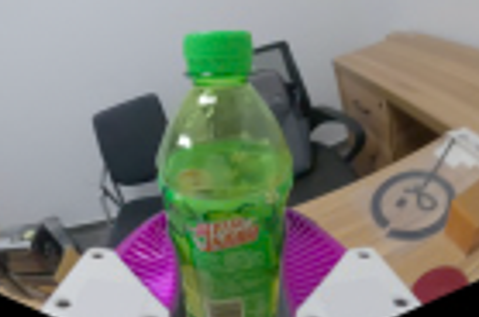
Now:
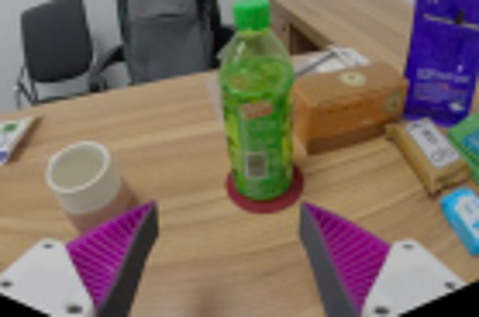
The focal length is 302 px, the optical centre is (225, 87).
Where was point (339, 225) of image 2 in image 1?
on the gripper
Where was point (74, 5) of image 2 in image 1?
[150, 104]
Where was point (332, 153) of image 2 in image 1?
out of view
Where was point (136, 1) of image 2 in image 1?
hidden
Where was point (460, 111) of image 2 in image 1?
out of view
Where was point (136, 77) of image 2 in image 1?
hidden
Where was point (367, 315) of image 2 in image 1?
on the gripper
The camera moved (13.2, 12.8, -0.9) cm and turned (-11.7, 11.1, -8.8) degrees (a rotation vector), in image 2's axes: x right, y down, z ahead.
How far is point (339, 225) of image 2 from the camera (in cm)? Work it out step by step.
In image 1: it moves with the camera, so can't triangulate
Depth by eye ≈ 11.5 cm
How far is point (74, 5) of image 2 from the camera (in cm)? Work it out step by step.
In image 1: (150, 104)
Lens distortion: too large to triangulate
Depth by eye ≈ 123.8 cm
